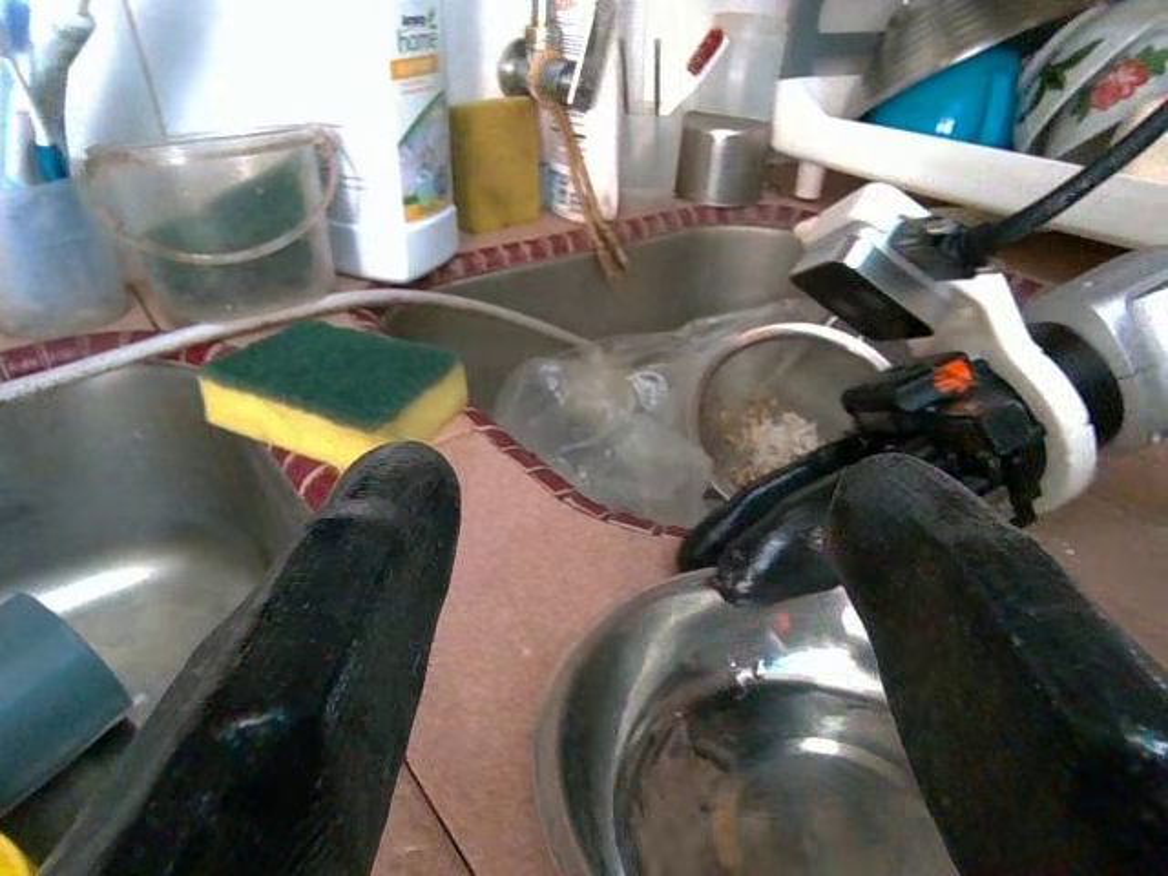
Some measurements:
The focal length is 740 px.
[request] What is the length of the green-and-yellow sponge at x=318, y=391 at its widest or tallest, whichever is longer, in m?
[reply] approx. 0.106 m
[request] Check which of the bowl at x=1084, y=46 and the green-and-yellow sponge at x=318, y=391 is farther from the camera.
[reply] the bowl
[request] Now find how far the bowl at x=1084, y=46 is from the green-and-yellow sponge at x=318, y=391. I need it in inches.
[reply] approx. 23.1 in
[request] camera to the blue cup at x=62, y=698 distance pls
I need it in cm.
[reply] approx. 32.3 cm
